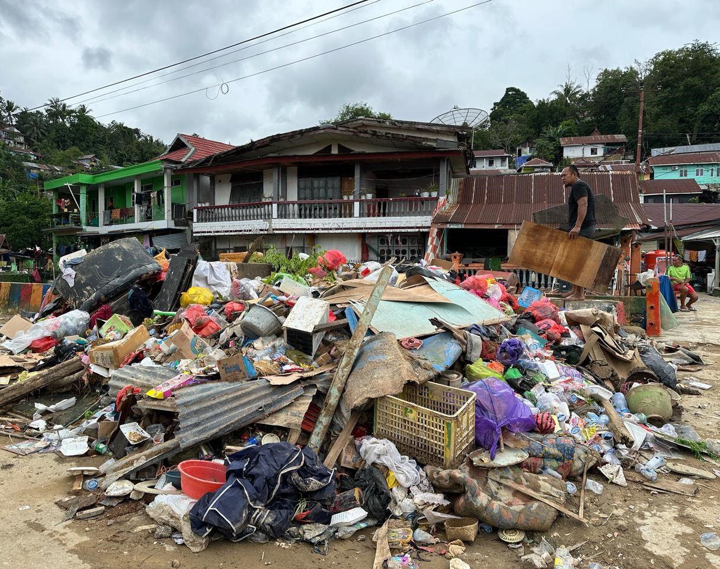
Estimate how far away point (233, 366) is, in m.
3.830
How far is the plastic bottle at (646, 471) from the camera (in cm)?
339.2
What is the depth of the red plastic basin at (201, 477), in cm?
303.9
